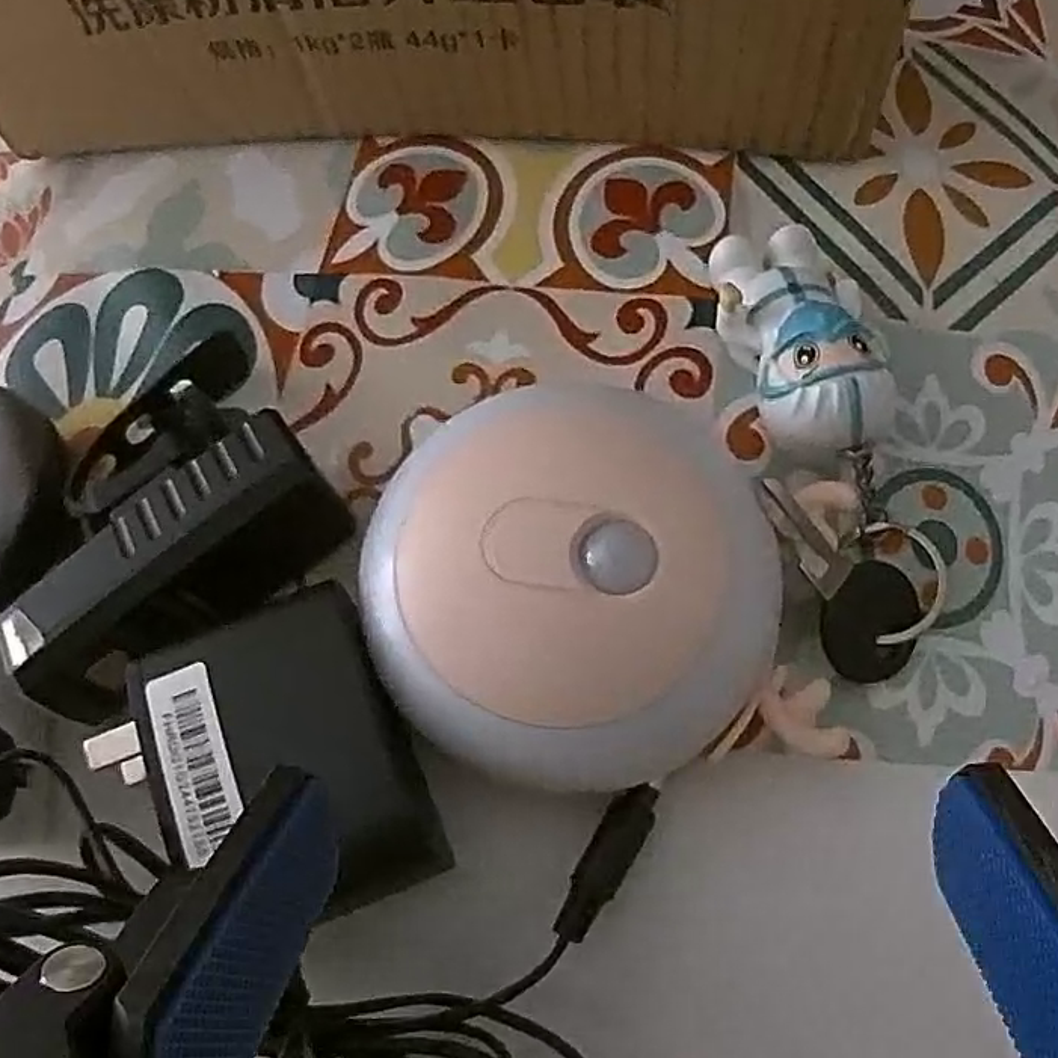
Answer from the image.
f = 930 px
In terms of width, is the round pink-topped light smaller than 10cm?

Yes

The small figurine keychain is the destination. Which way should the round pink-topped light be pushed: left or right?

right

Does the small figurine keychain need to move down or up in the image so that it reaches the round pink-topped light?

down

